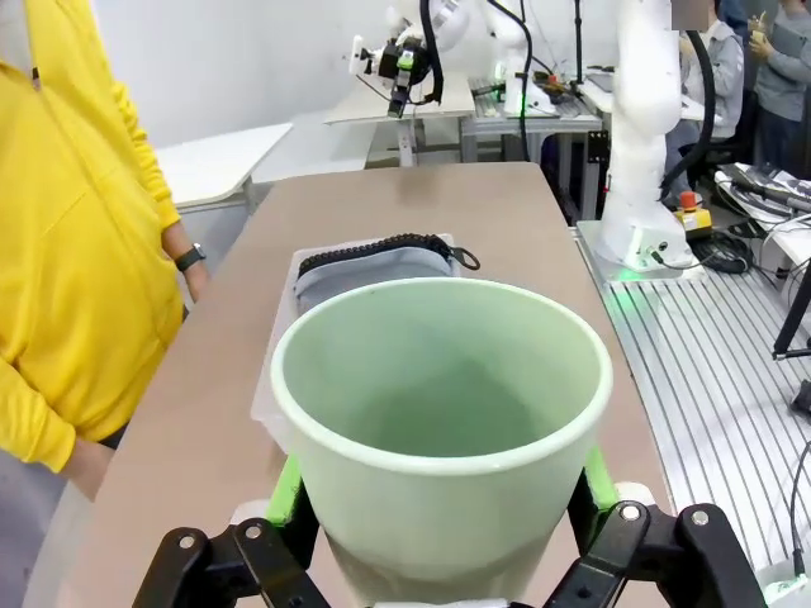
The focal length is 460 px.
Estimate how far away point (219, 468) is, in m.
0.441
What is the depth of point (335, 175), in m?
0.995
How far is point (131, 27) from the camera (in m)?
1.578
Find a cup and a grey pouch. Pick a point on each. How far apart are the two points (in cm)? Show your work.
Cup: at (444, 402), depth ≈ 14.8 cm
Grey pouch: at (403, 256), depth ≈ 54.1 cm
Gap in the image plane ≈ 9.6 cm
Depth gap = 54.1 − 14.8 = 39.3 cm
Distance = √(gap in the image plane² + depth gap²) = √(9.6² + 39.3²) = 40.5 cm
